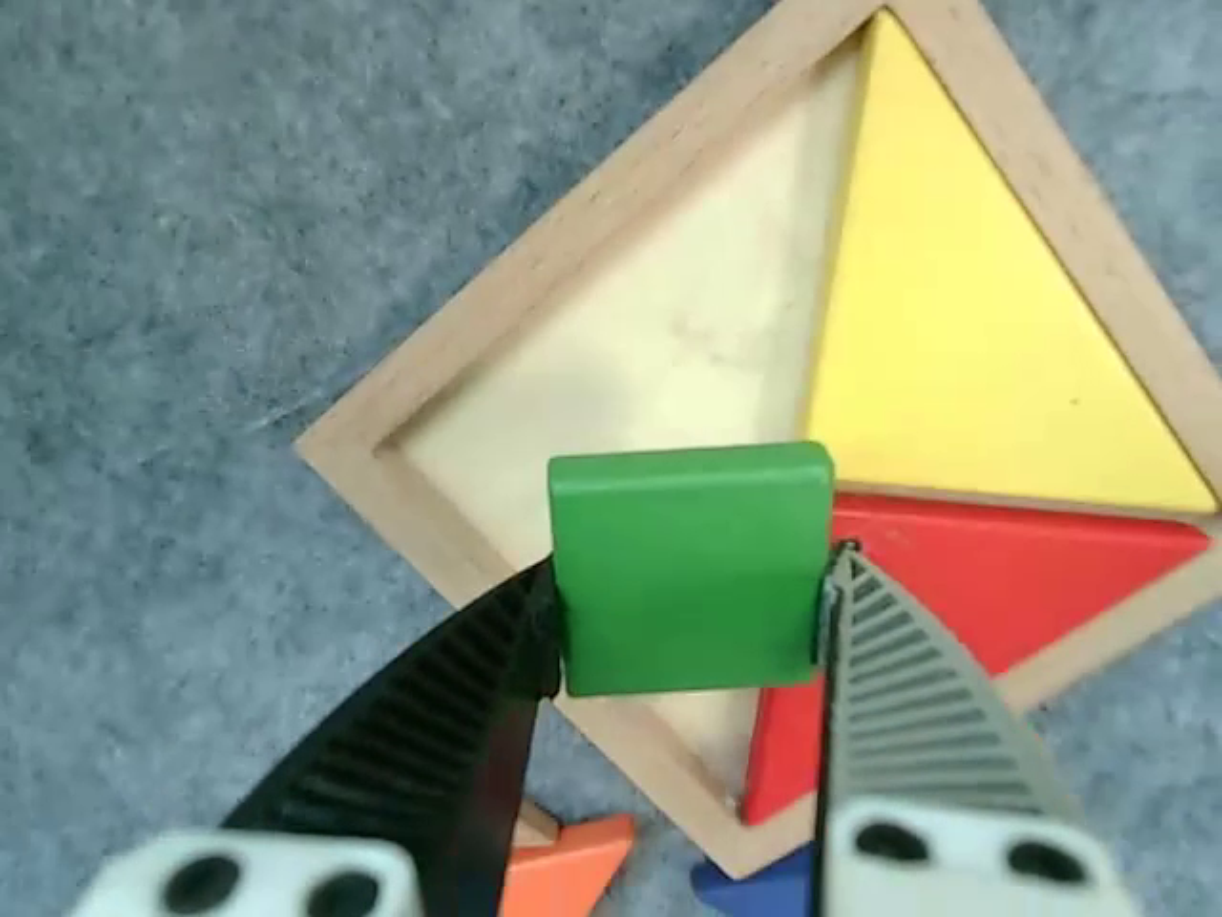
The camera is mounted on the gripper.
> Teleop here, how wide is the green square so I can set the jaws? In cm, please.
3.7
> Quick one: depth of the green square? In cm, please.
11.6
